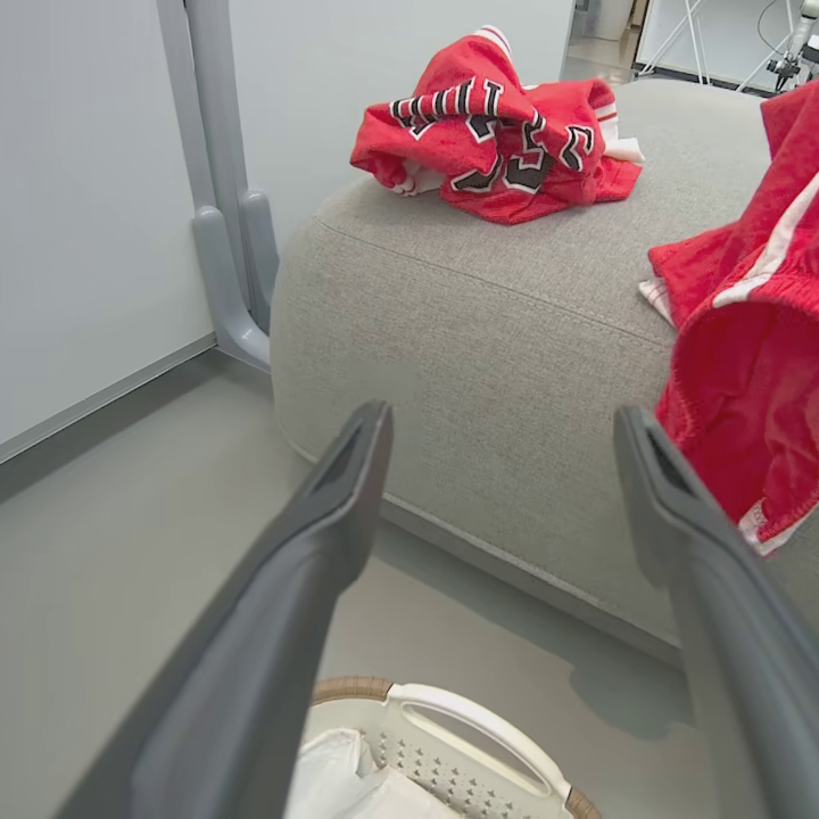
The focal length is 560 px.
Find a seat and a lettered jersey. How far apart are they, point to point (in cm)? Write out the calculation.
Seat: pixel (497, 330), depth ≈ 34.8 cm
Lettered jersey: pixel (493, 142), depth ≈ 35.3 cm
Offset in the image plane ≈ 12.1 cm
Depth offset = 35.3 - 34.8 = 0.5 cm
Total distance = sqrt(offset in the image plane^2 + depth offset^2) = sqrt(12.1^2 + 0.5^2) = 12.1 cm
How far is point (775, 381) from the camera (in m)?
0.24
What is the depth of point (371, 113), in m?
0.37
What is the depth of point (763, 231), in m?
0.25
